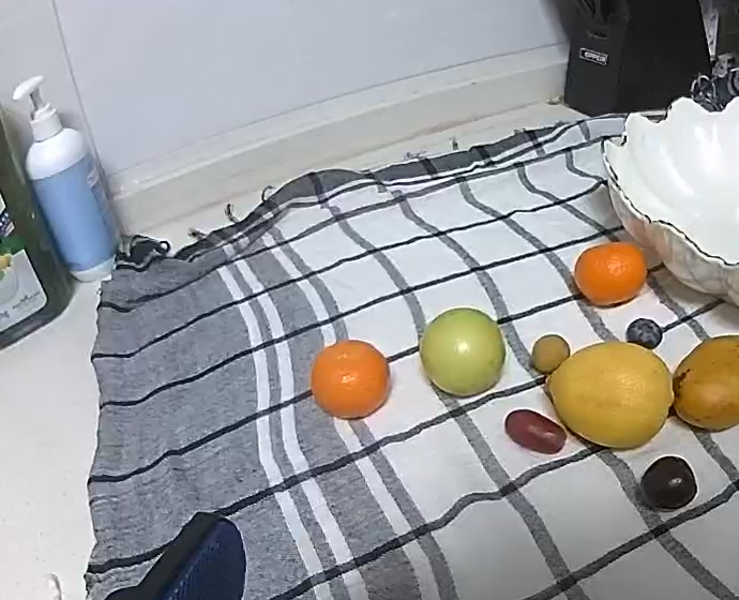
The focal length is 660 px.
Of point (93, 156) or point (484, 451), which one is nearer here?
point (484, 451)

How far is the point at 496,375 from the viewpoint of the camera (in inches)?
14.33

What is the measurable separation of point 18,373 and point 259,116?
33.2 cm

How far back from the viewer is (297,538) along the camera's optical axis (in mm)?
318

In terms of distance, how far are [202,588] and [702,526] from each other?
26.3 centimetres

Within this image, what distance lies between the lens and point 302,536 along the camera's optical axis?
0.319 m

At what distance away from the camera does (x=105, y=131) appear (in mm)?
582

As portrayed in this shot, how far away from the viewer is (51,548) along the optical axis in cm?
34.1

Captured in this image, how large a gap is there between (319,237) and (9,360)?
0.292m

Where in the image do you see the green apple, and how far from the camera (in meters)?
(462, 351), 0.354 meters

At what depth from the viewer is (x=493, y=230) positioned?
1.689ft

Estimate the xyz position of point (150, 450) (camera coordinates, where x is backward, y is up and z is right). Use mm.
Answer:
(-385, -89, -138)

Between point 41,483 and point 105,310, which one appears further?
point 105,310

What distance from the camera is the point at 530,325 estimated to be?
16.37 inches

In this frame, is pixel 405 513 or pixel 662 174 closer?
pixel 405 513

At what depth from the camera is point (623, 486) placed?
0.992ft

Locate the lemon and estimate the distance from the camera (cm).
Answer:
(612, 394), 30.0 cm

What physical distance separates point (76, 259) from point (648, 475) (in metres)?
0.498

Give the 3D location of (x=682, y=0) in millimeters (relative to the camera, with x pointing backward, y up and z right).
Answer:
(-591, 326, 315)
